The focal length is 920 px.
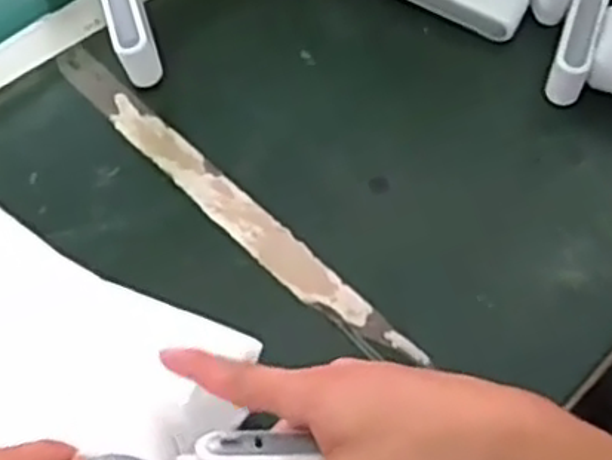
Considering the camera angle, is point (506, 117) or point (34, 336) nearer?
point (34, 336)

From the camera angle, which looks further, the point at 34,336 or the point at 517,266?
the point at 517,266

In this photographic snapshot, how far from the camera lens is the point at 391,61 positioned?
65.1 centimetres

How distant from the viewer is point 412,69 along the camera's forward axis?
2.125 feet

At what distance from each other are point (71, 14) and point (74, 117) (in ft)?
0.343

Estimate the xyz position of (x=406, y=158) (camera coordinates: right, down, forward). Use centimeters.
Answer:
(6.7, -4.8, 61.2)

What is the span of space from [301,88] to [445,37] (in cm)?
11.9

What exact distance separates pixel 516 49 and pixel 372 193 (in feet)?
0.552

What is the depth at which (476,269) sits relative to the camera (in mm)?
568

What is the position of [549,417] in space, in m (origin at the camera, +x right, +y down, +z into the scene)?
(0.102, 0.078, 0.393)

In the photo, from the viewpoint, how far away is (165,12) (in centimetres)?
66.2

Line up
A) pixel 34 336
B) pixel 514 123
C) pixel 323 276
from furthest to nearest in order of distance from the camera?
pixel 514 123 → pixel 323 276 → pixel 34 336

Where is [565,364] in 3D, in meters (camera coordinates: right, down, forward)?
(0.150, 0.077, 0.538)

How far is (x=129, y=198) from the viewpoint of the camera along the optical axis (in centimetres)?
59.1

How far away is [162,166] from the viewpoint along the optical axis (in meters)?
0.601

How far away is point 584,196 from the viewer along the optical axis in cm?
59.7

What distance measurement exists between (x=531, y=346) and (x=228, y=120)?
0.244 m

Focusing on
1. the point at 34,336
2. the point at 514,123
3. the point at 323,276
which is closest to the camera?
the point at 34,336

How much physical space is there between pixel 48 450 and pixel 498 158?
1.194 ft

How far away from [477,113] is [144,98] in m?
0.230

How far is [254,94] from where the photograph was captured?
0.634 meters

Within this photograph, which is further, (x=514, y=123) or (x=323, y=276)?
(x=514, y=123)

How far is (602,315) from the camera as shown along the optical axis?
21.57 inches
